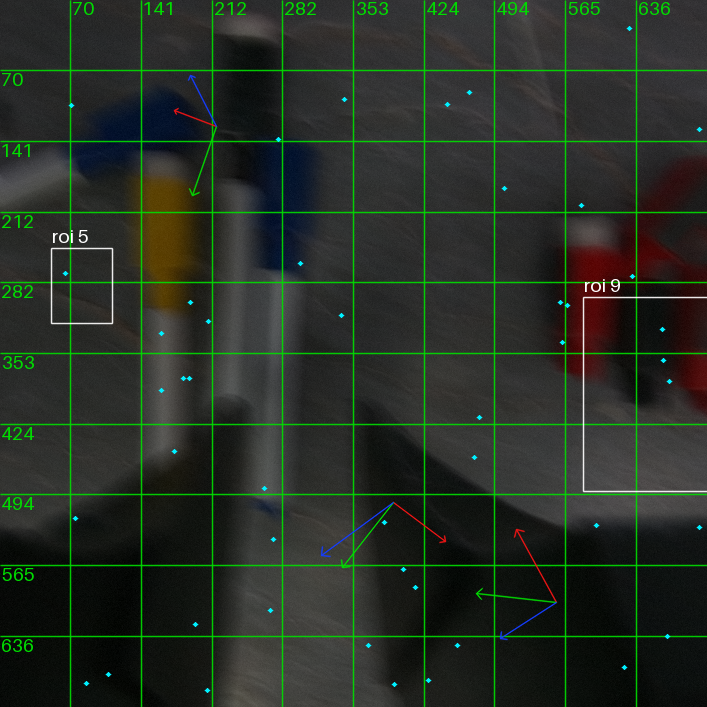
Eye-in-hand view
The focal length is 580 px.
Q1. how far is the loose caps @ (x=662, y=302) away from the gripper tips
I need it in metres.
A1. about 0.098 m

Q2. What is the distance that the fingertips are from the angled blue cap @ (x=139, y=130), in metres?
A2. about 0.085 m

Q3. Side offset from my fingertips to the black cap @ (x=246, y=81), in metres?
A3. left 0.013 m

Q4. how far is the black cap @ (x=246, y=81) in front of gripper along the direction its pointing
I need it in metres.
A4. about 0.062 m

